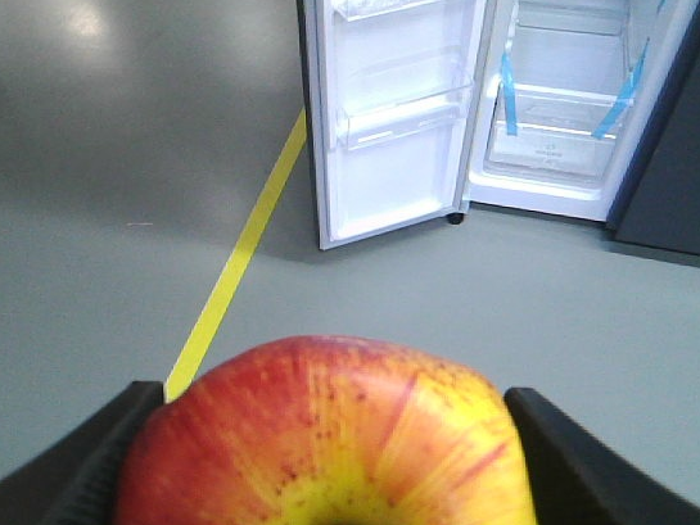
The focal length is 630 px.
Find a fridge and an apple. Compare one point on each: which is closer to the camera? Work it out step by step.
Fridge: pixel (456, 96), depth ≈ 131.7 cm
Apple: pixel (325, 469), depth ≈ 8.9 cm
Comparison: 8.9 < 131.7
Closer: apple
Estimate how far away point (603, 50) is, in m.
1.658
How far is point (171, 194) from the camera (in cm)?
179.1
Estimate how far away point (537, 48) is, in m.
1.707
